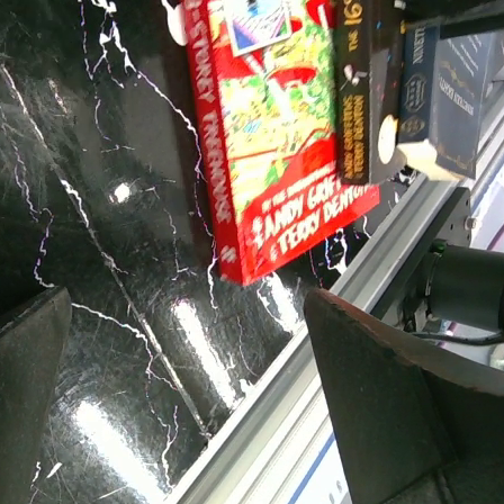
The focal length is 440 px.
If the robot pushed the blue book located at x=448, y=74 sideways toward the red book located at x=258, y=26, would it push to the left or right, as seen by the camera?
Answer:
left
The blue book located at x=448, y=74 is not as close as the red book located at x=258, y=26 to which side edge of the photo, left or right?
Answer:
left
